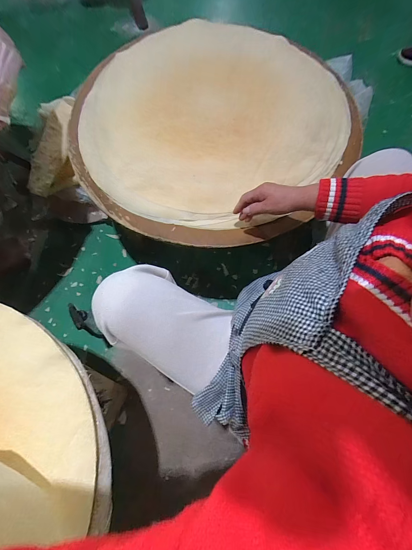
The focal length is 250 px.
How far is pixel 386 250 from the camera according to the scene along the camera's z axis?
207mm

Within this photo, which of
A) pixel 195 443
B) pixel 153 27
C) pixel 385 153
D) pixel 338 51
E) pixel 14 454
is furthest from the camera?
pixel 153 27

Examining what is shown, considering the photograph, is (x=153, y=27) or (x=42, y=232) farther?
(x=153, y=27)

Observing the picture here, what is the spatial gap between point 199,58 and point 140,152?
0.302 metres

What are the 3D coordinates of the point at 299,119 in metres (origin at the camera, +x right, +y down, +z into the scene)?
(0.221, -0.366, 0.589)

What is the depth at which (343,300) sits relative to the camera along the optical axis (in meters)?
0.184

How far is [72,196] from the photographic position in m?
0.867

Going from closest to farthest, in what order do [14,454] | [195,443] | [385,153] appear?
1. [14,454]
2. [385,153]
3. [195,443]

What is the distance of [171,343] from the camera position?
38.5 centimetres

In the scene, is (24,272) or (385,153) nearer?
(385,153)

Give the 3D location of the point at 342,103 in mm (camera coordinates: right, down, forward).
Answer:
(371, -466, 679)

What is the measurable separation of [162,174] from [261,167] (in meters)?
0.231

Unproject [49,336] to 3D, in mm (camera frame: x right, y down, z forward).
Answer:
(-286, 112, 455)

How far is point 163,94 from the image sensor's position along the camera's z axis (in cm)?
66.1

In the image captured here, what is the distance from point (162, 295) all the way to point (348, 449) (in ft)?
1.116

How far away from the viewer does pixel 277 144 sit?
0.579 metres

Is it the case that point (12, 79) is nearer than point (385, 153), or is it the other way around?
point (385, 153)

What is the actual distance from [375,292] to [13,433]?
1.791ft

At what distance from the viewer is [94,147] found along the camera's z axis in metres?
0.613

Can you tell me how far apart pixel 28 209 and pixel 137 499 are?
1033mm

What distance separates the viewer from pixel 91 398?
439mm

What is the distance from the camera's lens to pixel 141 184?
0.580 metres

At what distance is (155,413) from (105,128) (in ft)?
2.624
